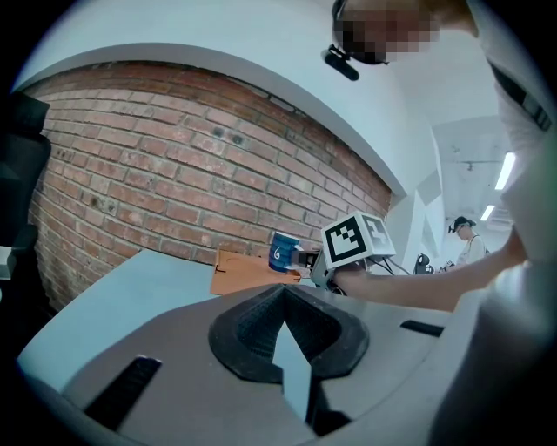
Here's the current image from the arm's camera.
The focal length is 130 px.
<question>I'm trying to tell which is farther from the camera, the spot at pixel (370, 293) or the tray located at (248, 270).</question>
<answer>The tray located at (248, 270)</answer>
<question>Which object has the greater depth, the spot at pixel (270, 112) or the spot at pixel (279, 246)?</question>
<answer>The spot at pixel (270, 112)</answer>
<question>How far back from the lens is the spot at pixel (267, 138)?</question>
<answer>17.1 in</answer>
